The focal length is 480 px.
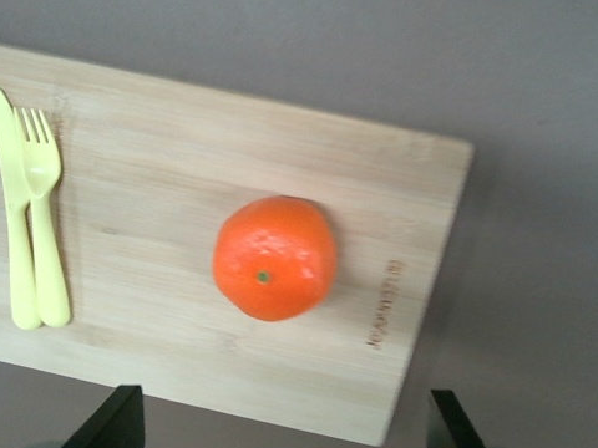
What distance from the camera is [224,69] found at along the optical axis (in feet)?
1.007

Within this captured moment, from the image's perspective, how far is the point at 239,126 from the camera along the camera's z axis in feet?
1.004

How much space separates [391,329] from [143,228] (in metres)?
0.186

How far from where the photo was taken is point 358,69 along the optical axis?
0.977ft

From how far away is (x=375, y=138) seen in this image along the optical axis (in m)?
0.297

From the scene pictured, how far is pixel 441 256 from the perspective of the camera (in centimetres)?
32.8

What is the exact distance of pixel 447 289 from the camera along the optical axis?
33.4 cm

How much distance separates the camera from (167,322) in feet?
1.169

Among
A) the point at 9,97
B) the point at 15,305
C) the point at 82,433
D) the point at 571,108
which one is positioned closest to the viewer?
the point at 82,433

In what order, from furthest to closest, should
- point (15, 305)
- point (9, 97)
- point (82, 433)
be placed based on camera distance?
point (15, 305) → point (9, 97) → point (82, 433)

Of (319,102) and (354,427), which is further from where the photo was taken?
(354,427)

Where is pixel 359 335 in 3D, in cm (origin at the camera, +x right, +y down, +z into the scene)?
(4.3, 7.9, 34.1)

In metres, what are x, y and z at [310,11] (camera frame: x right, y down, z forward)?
(0.007, -0.128, 0.291)

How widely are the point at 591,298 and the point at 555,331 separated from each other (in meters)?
0.034

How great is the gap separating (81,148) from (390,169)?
0.662ft

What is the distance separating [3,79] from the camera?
0.315 m

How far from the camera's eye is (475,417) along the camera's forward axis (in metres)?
0.363

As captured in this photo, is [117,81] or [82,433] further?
[117,81]

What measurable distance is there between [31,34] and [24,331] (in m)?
0.216

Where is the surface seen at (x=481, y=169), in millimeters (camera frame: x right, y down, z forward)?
(118, -35, 307)

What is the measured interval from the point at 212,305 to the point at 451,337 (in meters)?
0.175

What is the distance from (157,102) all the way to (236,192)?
7.4cm
